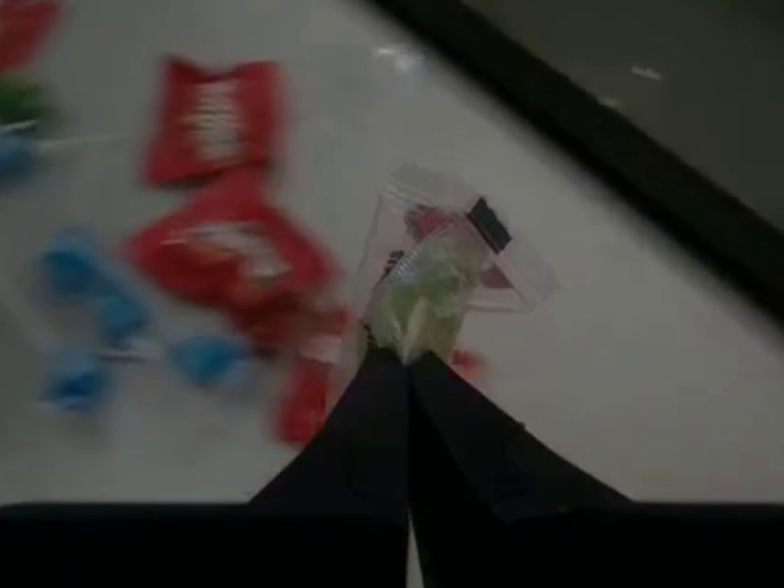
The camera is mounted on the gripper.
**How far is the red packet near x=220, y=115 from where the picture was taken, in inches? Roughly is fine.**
about 13in

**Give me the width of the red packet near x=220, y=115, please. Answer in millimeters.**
about 65mm

